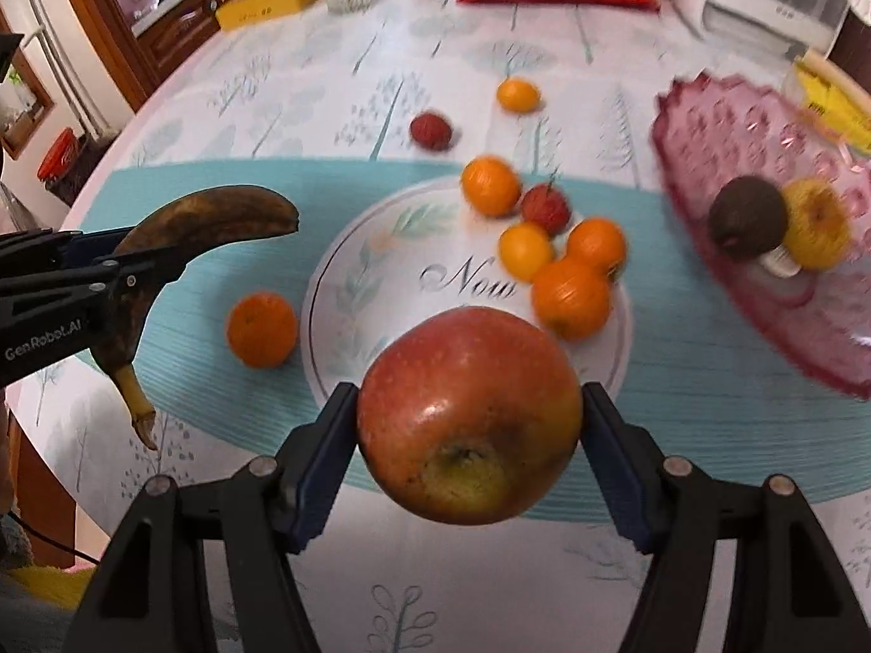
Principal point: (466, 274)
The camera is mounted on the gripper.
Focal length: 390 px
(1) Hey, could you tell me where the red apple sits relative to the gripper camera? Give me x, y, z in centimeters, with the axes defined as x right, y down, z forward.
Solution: [0.1, 3.0, 8.6]
